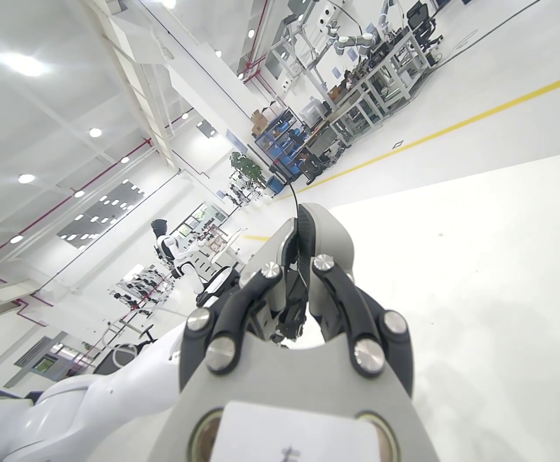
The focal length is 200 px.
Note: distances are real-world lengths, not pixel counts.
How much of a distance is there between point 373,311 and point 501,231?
40.5 cm

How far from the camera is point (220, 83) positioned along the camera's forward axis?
14.993 feet

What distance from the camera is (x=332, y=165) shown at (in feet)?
13.52

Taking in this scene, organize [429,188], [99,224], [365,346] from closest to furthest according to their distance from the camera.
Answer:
[365,346] → [429,188] → [99,224]

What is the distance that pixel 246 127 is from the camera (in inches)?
187.85

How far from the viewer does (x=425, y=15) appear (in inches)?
163.63

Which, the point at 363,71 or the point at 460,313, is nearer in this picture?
the point at 460,313

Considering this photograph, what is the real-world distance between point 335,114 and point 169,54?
12.457 feet

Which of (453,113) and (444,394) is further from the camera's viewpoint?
(453,113)

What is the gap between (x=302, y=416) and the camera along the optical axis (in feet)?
0.15

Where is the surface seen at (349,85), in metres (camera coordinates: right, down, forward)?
(1.061, -2.628, 3.902)

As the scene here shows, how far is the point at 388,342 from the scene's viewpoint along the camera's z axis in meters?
0.06

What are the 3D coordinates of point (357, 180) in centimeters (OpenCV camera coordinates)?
(84.2, -50.3, 272.0)

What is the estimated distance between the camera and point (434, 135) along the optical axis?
6.775ft

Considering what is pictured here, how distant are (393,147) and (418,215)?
249.8 cm

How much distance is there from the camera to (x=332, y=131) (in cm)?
420.9

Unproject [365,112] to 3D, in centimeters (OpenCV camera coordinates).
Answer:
(133.5, -201.1, 377.8)

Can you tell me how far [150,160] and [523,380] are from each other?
836.4cm

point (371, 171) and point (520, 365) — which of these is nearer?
point (520, 365)

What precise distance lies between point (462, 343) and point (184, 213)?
24.038 feet

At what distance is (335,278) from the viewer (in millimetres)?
80

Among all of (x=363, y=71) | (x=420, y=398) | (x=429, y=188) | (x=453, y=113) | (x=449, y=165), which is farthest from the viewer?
(x=363, y=71)

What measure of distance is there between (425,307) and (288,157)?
5.00m
